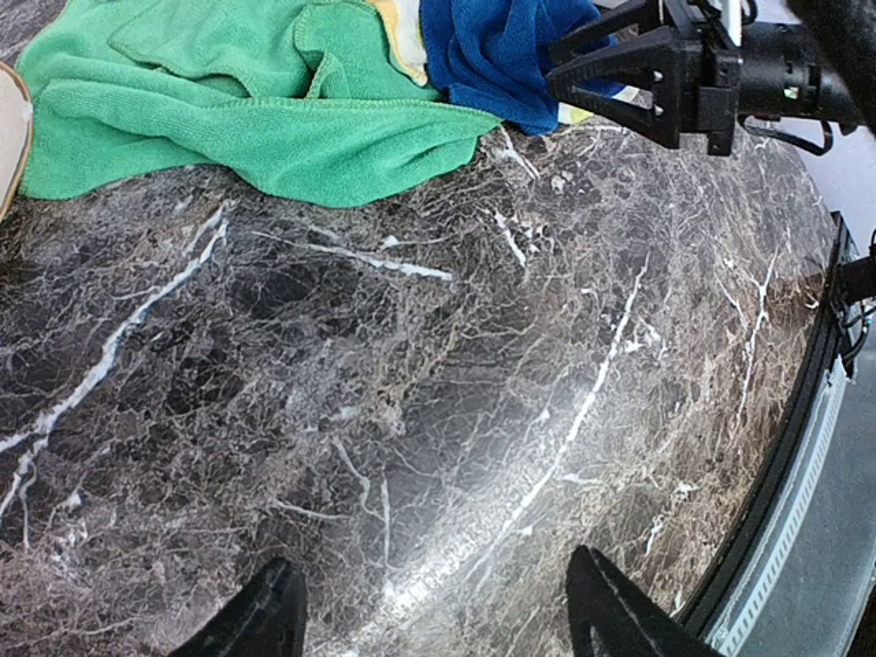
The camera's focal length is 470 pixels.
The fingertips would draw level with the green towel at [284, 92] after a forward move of 18.9 cm.
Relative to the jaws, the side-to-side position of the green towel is 7.9 cm to the left.
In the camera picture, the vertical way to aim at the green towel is up.
